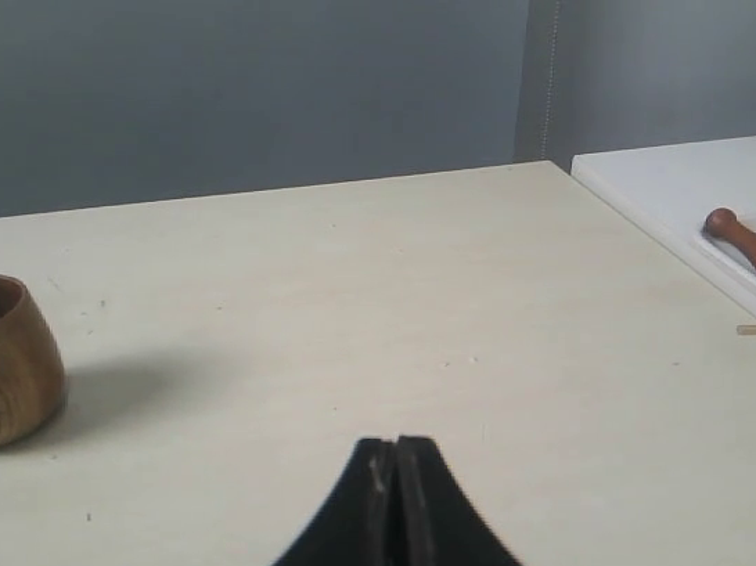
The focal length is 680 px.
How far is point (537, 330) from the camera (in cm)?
46.3
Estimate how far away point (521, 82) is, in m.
0.980
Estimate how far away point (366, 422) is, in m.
0.387
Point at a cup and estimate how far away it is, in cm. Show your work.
Location: (4, 360)
Endpoints: (12, 277), (12, 442)
Apparent span = 442 − 277 = 165 px
True span ≈ 8.8 cm
Depth = focal length × true span / apparent span = 680 × 8.8 / 165 = 36.3 cm
